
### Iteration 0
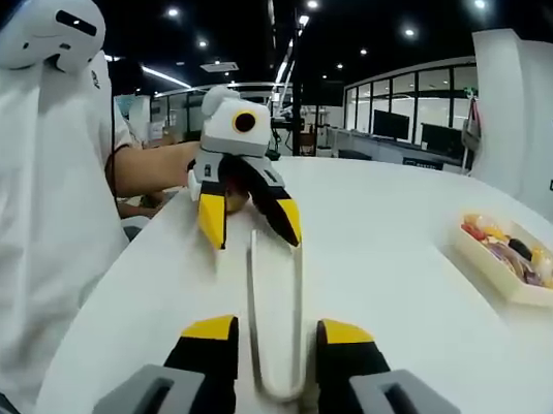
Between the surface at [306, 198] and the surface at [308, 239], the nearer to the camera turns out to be the surface at [308, 239].

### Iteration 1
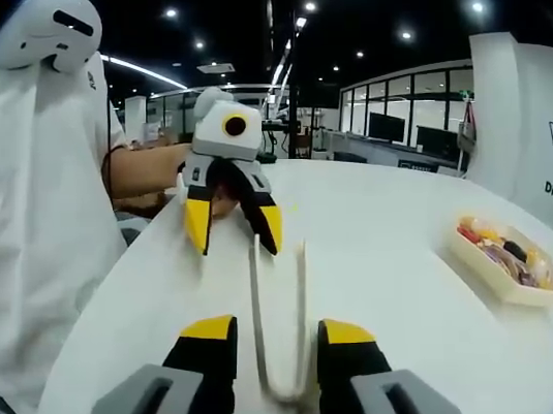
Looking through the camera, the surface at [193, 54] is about 357.6 cm away.
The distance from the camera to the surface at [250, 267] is 17.9 cm.
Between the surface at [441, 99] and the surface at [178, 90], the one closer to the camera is the surface at [441, 99].

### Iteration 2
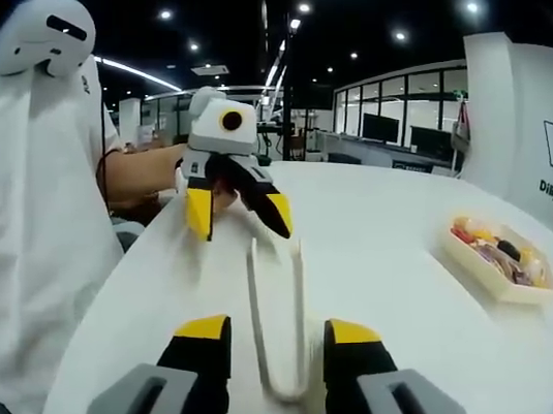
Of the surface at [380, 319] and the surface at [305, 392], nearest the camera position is the surface at [305, 392].
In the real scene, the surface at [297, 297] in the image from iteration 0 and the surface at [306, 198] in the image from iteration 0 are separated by 20.6 cm, point to point.
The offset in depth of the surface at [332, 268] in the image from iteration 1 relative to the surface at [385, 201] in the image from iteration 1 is -17.6 cm.
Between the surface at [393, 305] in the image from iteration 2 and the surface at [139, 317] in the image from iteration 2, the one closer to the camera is the surface at [139, 317] in the image from iteration 2.
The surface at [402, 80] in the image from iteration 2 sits 345.4 cm from the camera.
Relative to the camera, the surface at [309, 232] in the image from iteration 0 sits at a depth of 23.3 cm.
